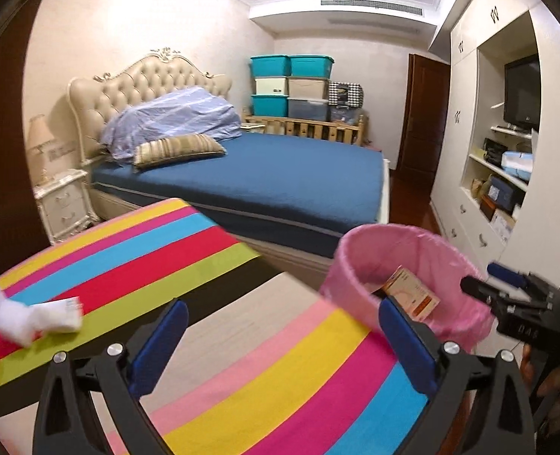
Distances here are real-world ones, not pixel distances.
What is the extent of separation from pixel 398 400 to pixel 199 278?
0.24m

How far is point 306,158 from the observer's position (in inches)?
52.06

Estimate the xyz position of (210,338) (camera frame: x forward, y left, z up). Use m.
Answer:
(0.187, 0.064, -0.100)

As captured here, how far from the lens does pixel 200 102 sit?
168.0 centimetres

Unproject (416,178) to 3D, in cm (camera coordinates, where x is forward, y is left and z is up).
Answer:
(315.4, -214.8, 80.0)

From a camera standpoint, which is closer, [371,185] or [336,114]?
[371,185]

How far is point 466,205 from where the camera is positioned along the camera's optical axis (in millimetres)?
1274

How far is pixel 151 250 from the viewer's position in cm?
29.5

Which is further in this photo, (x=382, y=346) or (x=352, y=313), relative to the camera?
(x=352, y=313)

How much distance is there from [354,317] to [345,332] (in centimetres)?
2.3

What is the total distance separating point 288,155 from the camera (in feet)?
4.48

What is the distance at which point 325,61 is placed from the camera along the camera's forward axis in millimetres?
2414

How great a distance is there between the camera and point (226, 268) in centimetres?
27.5

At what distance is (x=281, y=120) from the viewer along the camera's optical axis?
303.2cm

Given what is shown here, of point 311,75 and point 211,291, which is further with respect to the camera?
point 311,75

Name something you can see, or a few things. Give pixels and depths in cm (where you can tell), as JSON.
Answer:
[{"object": "white nightstand", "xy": [62, 202]}, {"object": "blue cover", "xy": [284, 176], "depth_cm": 100.4}, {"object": "small white packet", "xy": [64, 315]}]

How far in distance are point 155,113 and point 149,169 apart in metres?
0.60

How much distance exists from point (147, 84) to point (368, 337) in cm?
235.1
